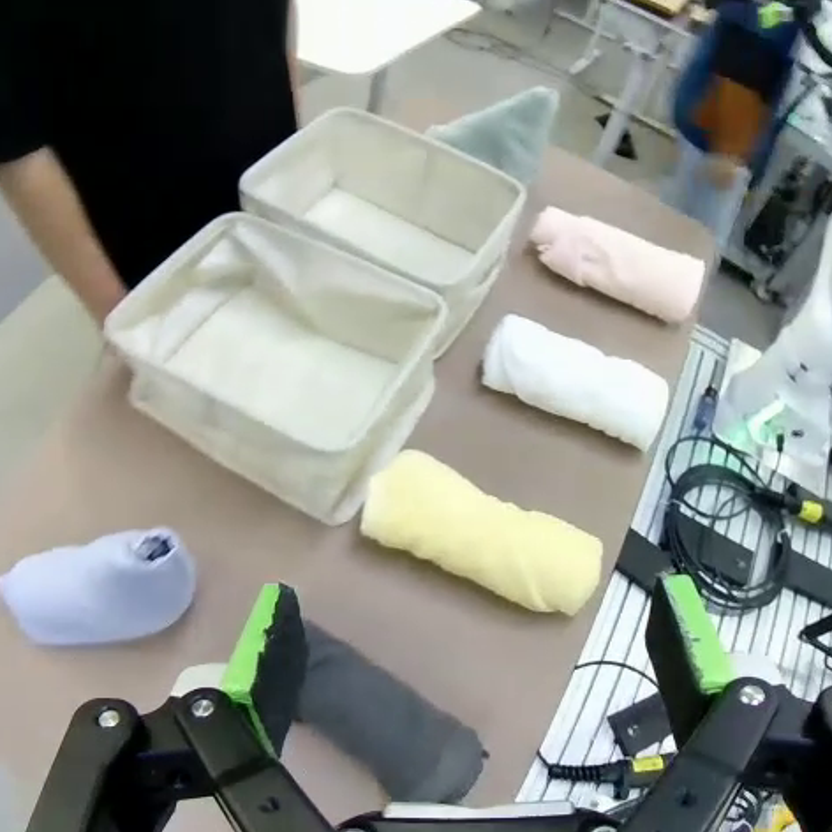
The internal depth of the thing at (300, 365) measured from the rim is 12.5 cm.
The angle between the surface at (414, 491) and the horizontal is 3°.
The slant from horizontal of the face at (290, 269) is 64°.
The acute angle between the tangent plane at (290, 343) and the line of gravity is 88°.
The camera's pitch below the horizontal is 57°.
